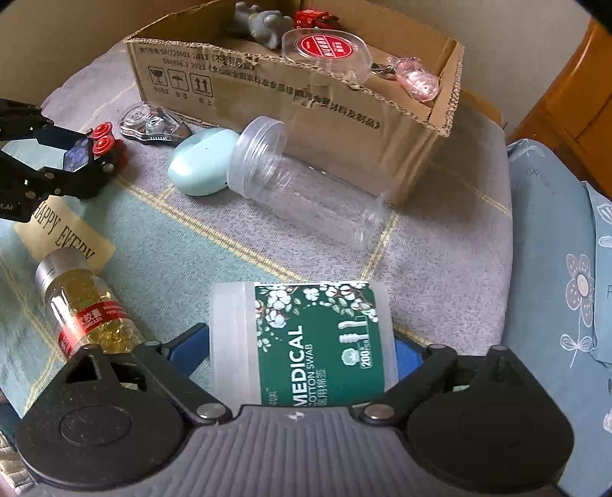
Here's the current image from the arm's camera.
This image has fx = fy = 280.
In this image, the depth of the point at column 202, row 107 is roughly 0.19m.
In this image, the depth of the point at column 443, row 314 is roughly 0.17m.
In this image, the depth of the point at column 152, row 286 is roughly 0.16m.
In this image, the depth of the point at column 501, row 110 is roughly 0.61m.
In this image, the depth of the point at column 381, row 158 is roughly 0.16m.
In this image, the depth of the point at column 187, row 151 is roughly 0.17m.
